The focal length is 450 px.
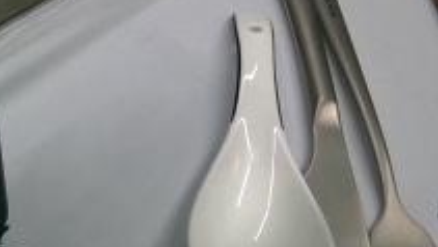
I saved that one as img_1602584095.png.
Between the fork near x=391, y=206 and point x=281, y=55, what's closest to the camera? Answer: The fork near x=391, y=206
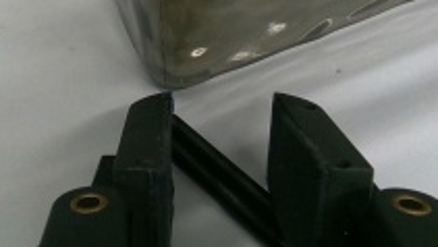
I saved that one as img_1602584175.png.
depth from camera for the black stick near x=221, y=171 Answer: 10.6 centimeters
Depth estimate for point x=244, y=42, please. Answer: 11.0 centimeters
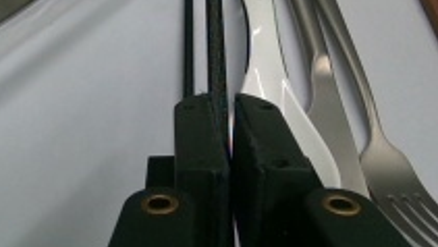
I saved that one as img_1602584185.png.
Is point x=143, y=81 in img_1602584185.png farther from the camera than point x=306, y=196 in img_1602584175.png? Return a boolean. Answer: True
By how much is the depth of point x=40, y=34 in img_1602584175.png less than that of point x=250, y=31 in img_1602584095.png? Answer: 6.2 centimeters
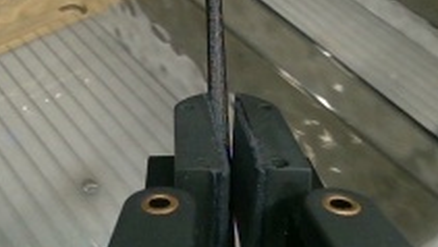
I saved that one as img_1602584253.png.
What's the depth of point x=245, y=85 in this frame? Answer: 21.7 centimeters
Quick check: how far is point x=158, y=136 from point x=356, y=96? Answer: 10.7 centimeters
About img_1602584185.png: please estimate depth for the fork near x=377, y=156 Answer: 19.1 centimeters
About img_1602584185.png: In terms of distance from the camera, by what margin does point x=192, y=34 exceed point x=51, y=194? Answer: 5.0 centimeters
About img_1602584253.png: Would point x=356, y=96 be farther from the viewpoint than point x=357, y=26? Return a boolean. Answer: False
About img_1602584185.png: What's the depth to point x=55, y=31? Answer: 19.6 centimeters
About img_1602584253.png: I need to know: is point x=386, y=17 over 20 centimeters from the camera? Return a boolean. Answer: True
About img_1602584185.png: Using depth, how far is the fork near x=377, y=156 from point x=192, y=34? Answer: 9.6 centimeters
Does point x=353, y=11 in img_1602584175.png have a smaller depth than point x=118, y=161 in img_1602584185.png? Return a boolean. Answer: True
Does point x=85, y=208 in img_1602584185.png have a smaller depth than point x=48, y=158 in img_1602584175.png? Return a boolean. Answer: False
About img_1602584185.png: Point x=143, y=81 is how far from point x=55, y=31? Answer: 4.8 centimeters
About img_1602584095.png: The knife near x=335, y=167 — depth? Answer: 16.2 centimeters
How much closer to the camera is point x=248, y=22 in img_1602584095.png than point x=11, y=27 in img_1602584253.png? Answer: 8.1 centimeters
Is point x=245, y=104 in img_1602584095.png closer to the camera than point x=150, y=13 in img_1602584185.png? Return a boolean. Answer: True
